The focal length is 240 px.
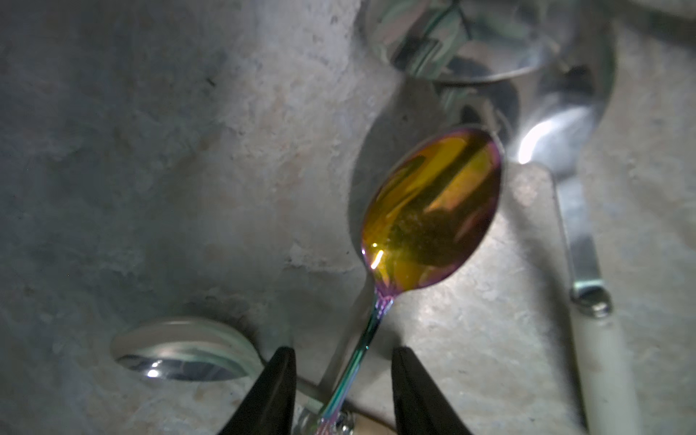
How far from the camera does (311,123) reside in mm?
78

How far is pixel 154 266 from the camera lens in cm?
10.1

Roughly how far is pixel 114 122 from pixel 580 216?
159 mm

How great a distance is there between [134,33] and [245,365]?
12.1 cm

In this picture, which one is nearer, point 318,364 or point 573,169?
point 573,169

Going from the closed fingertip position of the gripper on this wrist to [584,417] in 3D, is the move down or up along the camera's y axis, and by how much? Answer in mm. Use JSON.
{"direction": "down", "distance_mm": 27}

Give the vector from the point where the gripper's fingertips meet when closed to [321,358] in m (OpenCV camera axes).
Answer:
(-0.010, 0.007, 0.014)

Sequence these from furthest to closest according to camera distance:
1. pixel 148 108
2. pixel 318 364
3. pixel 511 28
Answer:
1. pixel 318 364
2. pixel 148 108
3. pixel 511 28

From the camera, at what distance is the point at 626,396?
0.093 metres

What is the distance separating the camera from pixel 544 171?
0.245 ft

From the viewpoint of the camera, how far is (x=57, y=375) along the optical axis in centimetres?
12.6

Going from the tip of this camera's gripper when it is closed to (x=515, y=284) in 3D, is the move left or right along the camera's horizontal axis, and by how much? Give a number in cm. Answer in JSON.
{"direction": "right", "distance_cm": 6.1}

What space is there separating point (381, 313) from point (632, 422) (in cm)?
10.7

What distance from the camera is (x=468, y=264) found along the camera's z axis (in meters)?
0.087

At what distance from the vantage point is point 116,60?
79 millimetres

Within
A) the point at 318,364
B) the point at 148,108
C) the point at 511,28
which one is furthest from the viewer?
the point at 318,364

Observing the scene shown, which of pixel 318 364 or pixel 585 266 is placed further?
pixel 318 364

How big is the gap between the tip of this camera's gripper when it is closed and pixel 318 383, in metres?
0.030

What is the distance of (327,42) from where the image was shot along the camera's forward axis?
7.1cm

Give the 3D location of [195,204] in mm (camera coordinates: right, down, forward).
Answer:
(-55, -6, 91)

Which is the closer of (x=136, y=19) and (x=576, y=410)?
(x=136, y=19)

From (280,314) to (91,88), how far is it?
0.332 feet

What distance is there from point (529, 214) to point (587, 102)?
0.032 m

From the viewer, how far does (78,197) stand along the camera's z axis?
0.312 feet

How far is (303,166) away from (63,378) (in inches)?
6.58

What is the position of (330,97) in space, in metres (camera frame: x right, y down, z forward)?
(-0.004, -0.036, 0.075)

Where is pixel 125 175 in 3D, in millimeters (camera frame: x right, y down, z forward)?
(-81, -16, 90)
